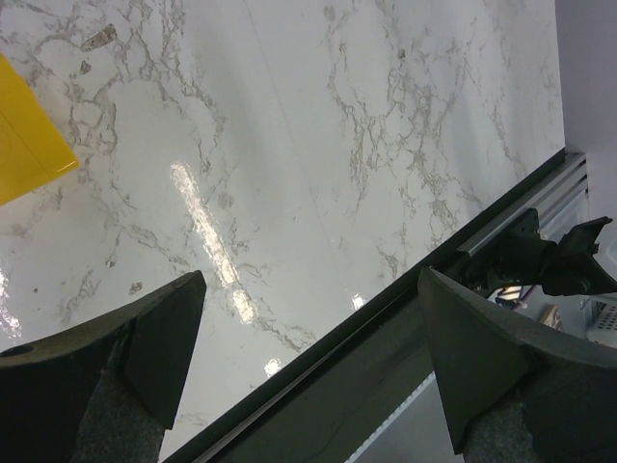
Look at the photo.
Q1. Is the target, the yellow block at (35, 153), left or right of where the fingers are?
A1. Confirmed: left.

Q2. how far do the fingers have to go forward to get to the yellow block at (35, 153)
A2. 6.5 cm in the pointing direction.

